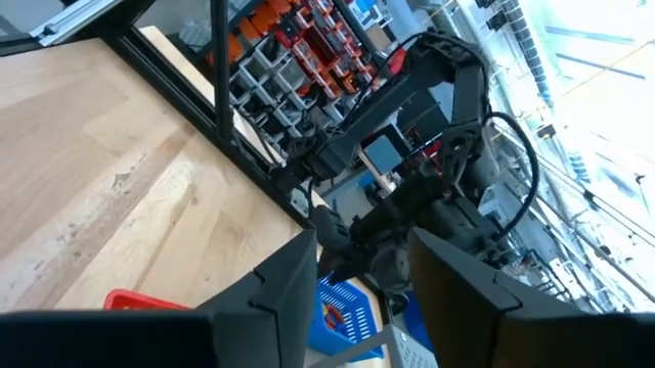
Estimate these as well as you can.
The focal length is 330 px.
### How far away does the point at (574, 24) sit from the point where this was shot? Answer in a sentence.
It's roughly 383 cm from the lens.

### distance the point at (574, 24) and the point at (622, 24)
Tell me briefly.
Looks like 57 cm.

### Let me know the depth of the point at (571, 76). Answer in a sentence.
The point at (571, 76) sits about 426 cm away.

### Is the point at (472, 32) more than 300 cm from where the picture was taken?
Yes.

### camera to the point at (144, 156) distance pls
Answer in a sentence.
I'd estimate 41 cm.

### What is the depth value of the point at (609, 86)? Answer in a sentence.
I'd estimate 380 cm.

